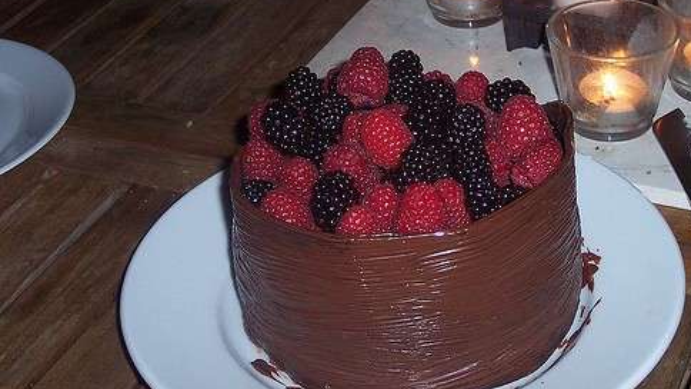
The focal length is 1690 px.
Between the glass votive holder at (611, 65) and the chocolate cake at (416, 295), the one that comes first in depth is the chocolate cake.
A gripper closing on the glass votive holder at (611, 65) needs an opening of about 7 centimetres.
